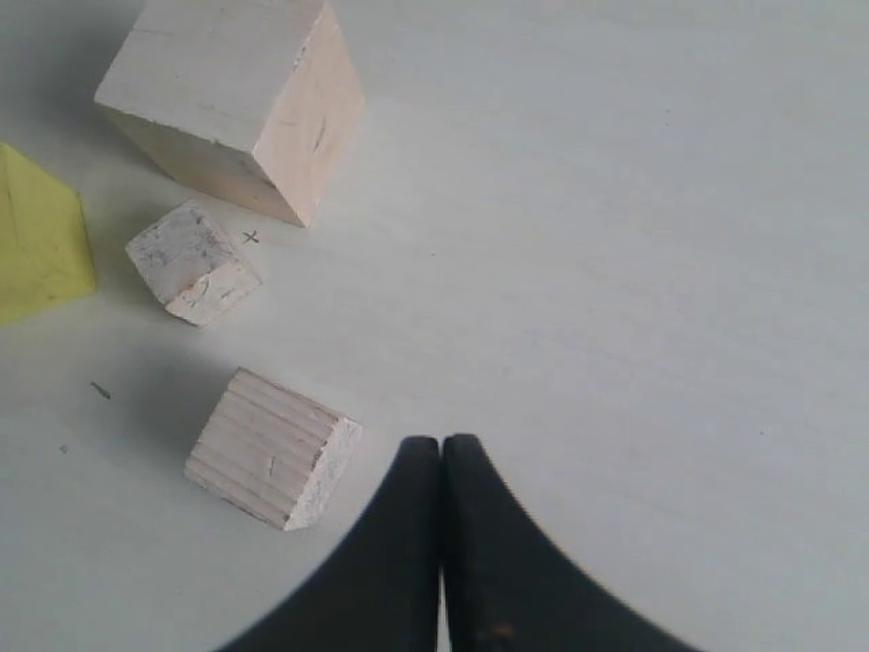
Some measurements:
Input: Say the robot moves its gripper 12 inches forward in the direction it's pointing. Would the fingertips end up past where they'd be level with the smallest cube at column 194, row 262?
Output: yes
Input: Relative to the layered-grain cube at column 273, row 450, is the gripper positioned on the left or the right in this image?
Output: right
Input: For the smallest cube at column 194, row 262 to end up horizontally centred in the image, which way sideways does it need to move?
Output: right
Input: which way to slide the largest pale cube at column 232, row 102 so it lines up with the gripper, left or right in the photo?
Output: right
